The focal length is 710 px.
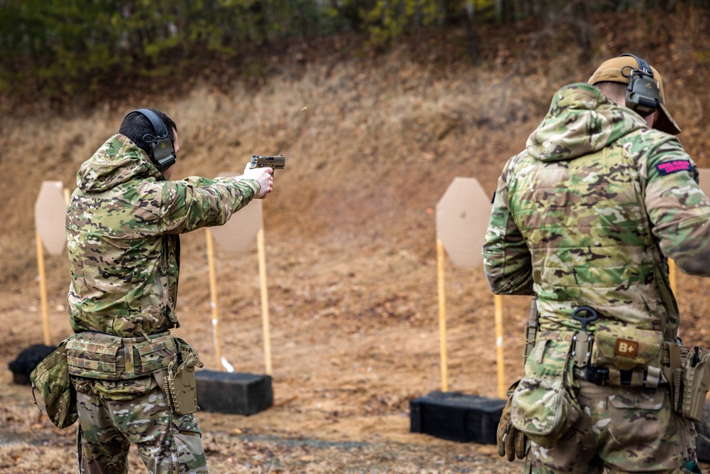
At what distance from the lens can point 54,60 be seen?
1495 cm

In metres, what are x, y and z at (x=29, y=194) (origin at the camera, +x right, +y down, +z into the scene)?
(-6.01, -0.79, 13.03)

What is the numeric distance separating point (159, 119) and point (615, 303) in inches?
75.2

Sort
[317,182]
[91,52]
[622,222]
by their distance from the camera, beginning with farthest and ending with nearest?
1. [91,52]
2. [317,182]
3. [622,222]

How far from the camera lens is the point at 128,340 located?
2.77m

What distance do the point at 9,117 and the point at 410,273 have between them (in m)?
9.72

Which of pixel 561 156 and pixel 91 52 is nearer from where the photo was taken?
pixel 561 156

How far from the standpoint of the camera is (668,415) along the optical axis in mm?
2111

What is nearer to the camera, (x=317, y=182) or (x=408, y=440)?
(x=408, y=440)

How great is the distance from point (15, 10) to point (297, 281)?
29.3 ft

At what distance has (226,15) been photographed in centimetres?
1402

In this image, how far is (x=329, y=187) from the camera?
446 inches

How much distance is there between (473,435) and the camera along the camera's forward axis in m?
4.81

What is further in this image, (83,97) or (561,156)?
(83,97)

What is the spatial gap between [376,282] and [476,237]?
13.4ft

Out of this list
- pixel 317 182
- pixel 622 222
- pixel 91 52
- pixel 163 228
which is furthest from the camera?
pixel 91 52

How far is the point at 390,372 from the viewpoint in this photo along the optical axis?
277 inches

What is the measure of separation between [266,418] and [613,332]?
13.2 ft

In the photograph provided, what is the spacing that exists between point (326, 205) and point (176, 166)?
10.3 feet

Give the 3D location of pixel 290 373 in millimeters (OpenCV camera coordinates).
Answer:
(-659, 1383, 7160)

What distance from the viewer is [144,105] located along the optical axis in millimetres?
13789

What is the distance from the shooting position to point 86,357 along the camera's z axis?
281cm

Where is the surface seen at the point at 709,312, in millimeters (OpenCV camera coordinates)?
(3741, 794, 7445)
